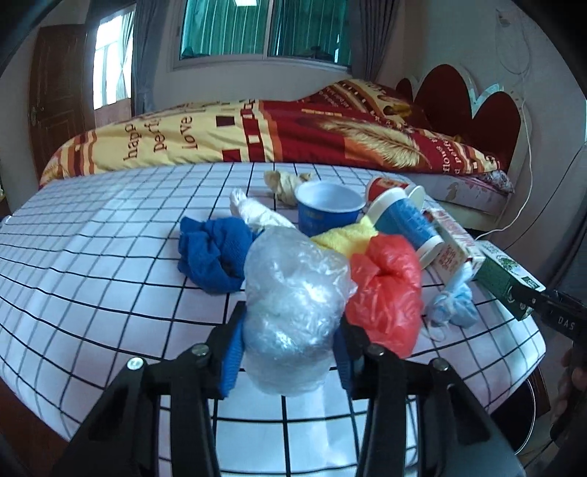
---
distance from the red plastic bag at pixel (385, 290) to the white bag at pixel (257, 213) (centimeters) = 15.1
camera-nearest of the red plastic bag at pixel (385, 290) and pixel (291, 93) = red plastic bag at pixel (385, 290)
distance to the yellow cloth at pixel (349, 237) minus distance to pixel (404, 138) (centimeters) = -34.0
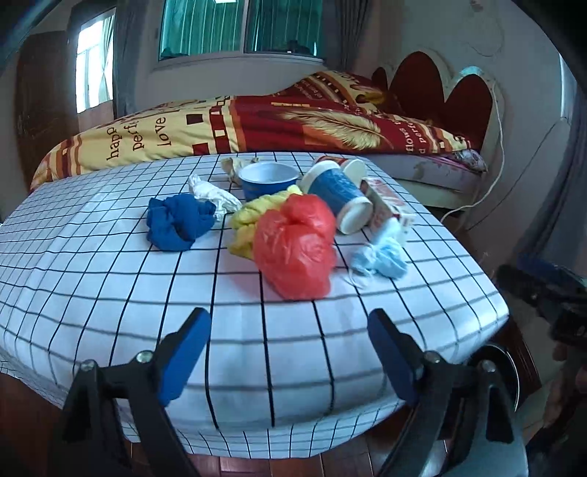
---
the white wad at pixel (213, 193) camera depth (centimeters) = 27.2
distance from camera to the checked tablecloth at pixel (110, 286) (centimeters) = 18.5
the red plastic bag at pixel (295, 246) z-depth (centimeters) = 17.9
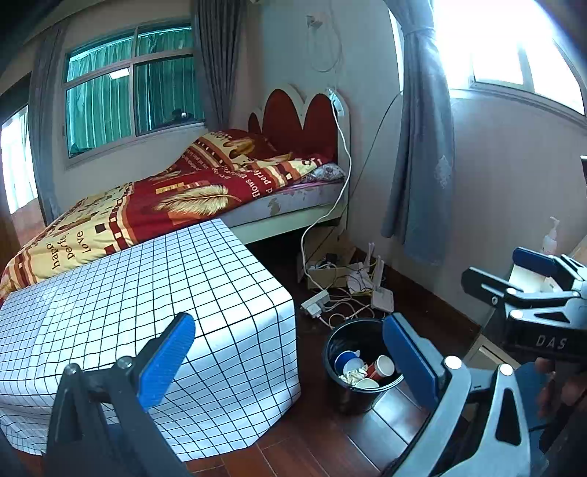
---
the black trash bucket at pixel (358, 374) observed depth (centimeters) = 52.3
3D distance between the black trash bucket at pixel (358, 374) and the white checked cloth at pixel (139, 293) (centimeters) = 60.0
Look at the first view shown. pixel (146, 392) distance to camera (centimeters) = 5.3
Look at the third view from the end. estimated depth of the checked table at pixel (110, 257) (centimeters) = 21.1
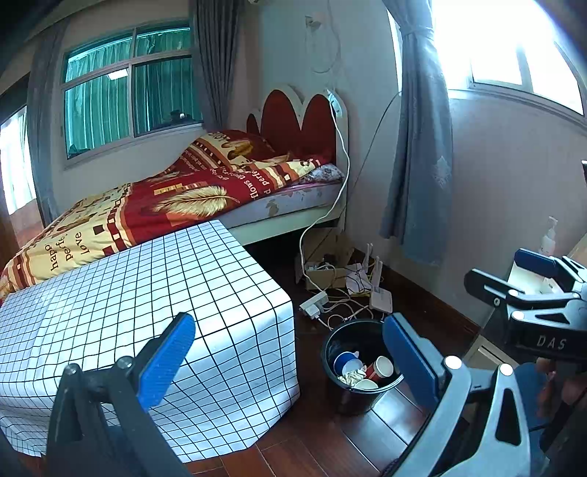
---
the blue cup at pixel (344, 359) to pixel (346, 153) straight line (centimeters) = 94.7
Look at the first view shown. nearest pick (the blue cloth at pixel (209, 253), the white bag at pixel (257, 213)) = blue cloth
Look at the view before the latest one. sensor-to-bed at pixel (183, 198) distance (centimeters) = 80.0
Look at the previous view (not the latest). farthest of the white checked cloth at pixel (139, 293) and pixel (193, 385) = white checked cloth at pixel (139, 293)
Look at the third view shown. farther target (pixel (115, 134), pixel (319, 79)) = pixel (115, 134)
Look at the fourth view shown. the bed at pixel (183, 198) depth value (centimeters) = 80.3
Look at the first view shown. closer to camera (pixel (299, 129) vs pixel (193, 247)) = pixel (193, 247)
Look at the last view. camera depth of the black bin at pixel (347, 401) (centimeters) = 46.5
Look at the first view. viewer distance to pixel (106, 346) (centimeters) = 13.1
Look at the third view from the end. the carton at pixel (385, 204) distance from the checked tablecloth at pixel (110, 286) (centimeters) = 32.7
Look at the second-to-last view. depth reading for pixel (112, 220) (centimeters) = 67.0
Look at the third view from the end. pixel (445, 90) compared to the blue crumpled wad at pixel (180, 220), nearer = blue crumpled wad at pixel (180, 220)
